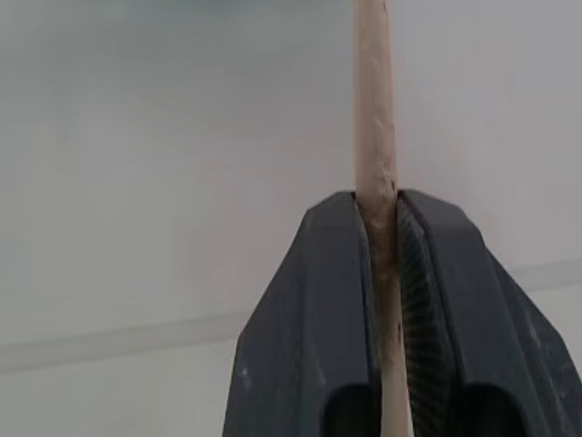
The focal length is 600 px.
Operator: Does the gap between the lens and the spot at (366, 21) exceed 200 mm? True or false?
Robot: false
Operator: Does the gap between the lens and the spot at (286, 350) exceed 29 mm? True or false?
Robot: true
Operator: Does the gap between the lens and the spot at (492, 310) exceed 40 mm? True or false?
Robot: true
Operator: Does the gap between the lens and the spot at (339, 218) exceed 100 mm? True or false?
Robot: false
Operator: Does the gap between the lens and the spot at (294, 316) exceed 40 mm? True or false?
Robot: true
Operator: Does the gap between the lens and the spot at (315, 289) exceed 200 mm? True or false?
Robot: false
